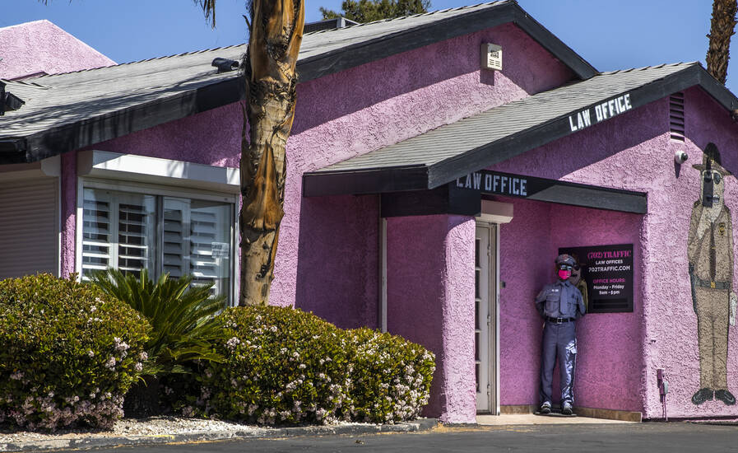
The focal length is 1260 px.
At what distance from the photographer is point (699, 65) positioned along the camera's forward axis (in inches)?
659

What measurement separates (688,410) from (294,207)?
5970mm

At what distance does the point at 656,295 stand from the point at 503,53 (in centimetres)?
392

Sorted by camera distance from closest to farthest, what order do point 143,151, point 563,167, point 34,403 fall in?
point 34,403 → point 143,151 → point 563,167

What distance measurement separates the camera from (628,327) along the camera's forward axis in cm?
1581

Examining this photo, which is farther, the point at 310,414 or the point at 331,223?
the point at 331,223

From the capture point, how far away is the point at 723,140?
685 inches

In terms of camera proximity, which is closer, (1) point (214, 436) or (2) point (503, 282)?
(1) point (214, 436)

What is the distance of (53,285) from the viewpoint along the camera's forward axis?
10915 mm

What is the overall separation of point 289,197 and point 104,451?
487cm

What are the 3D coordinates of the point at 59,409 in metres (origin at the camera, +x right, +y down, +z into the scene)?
(-2.58, 1.53, 10.57)

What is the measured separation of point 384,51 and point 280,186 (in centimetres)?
304

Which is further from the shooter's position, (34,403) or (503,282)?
(503,282)

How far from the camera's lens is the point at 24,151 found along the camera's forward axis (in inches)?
450

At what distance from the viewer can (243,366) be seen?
38.7 ft

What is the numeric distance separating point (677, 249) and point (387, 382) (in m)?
5.50

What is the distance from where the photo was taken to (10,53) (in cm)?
2564

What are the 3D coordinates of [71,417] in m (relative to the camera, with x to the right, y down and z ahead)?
(-2.49, 1.59, 10.57)

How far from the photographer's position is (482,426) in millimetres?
13725

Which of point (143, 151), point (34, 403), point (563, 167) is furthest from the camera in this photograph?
point (563, 167)

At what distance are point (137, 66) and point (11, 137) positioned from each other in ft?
26.4

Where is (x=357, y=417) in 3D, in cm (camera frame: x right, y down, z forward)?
(-11, 190, 1246)

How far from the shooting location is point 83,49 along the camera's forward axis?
2786 cm
